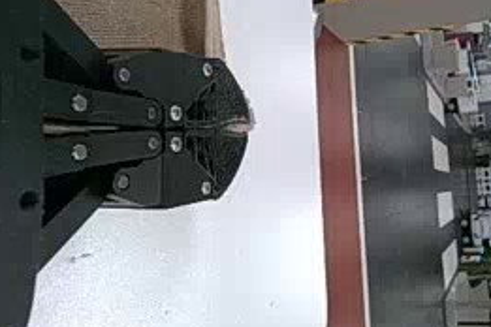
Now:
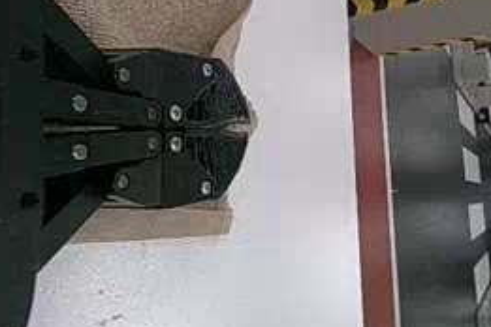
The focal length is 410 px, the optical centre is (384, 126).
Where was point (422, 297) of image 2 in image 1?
[391, 283]
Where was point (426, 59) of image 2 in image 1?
[395, 48]
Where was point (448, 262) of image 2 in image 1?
[418, 248]
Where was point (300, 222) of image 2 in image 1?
[262, 191]
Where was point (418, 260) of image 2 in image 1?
[387, 247]
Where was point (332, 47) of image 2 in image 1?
[295, 25]
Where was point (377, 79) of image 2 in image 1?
[346, 68]
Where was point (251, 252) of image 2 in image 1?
[213, 215]
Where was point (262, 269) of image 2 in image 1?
[224, 232]
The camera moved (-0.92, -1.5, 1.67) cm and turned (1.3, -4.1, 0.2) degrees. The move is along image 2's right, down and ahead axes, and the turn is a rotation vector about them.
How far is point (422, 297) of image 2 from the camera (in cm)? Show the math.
In image 1: (391, 283)
Lens distortion: small
Corrected for the turn = (391, 283) rotated by (-1.3, 4.1, -0.2) degrees = (421, 294)
Parallax in y = 294 − 297 = -3 px, too small to triangulate
Depth by eye ≈ 349.9 cm
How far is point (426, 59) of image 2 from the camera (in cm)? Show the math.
In image 1: (395, 48)
Lens distortion: small
Corrected for the turn = (395, 48) rotated by (-1.3, 4.1, -0.2) degrees = (424, 57)
Parallax in x = 424 − 426 = -2 px, too small to triangulate
Depth by eye ≈ 477.9 cm
